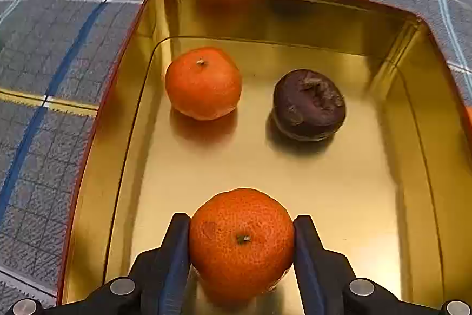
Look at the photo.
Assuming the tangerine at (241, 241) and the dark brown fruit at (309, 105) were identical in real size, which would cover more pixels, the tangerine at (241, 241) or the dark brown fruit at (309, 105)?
the tangerine
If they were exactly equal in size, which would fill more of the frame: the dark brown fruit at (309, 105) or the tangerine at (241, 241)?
the tangerine
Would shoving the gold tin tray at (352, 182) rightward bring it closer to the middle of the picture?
no
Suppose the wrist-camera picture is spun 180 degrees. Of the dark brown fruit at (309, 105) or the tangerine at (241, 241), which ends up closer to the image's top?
the tangerine
